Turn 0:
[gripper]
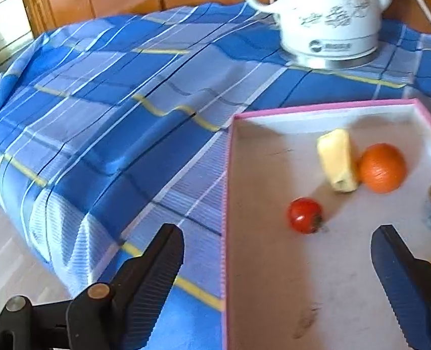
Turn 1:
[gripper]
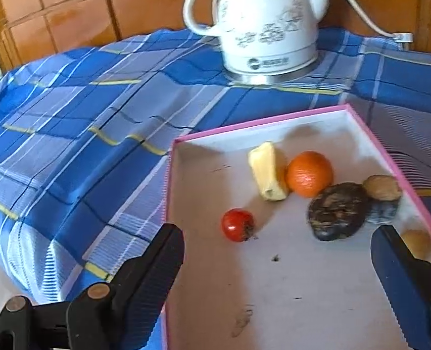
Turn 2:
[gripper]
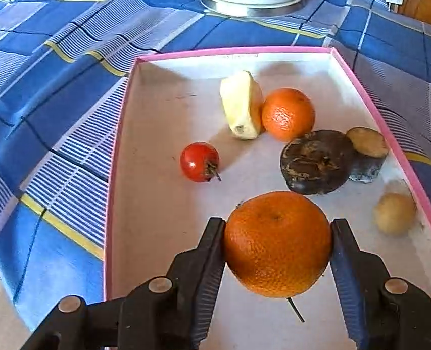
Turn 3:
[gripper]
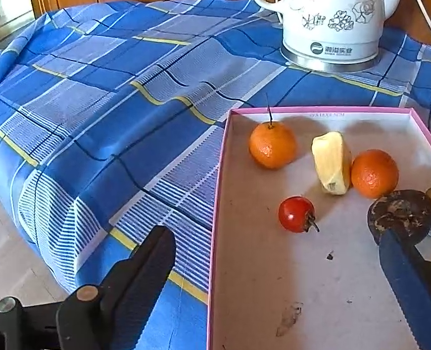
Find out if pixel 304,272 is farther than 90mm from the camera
yep
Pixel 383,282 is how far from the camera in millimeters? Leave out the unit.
179
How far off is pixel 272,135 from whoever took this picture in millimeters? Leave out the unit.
252
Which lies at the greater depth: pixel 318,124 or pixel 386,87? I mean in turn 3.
pixel 386,87
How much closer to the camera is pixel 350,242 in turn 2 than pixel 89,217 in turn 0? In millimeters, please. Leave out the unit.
149
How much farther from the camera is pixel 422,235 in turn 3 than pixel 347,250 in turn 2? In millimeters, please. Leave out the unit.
81
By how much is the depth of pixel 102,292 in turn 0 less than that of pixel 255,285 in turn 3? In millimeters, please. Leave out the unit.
115
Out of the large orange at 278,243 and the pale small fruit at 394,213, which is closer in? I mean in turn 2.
large orange
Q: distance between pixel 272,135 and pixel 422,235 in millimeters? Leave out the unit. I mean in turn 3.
143
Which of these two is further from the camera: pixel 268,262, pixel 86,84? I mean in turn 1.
pixel 86,84
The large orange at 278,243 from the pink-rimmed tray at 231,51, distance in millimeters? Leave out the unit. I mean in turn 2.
209
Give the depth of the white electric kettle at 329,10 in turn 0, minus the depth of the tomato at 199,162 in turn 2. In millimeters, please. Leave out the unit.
132
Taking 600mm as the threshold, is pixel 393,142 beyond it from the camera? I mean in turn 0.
nope
